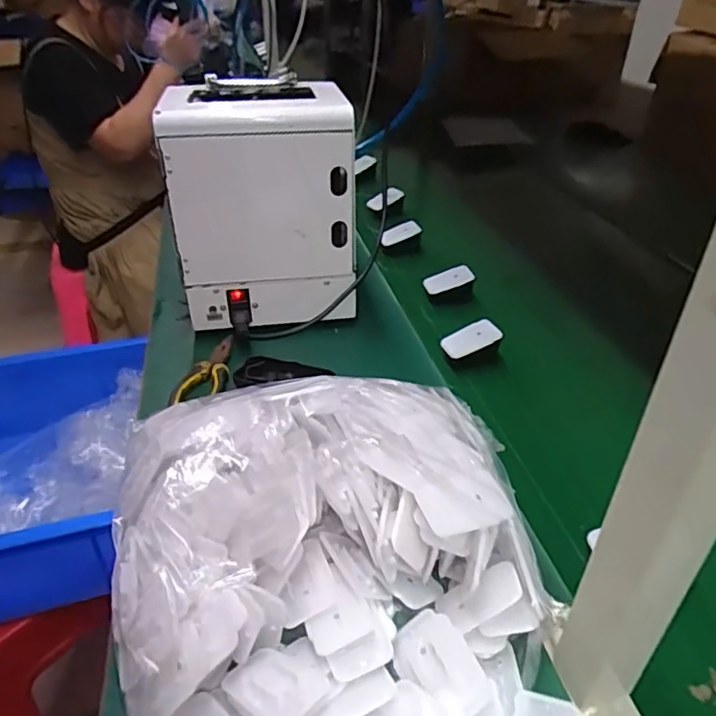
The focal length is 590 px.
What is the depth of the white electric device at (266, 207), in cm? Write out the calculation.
Endpoints: (263, 93), (263, 326)
Actual span ~ 28.9 cm
Span in the image = 326 - 93 = 233 px
Depth = focal length * actual span / span in the image = 590 * 28.9 / 233 = 73.2 cm
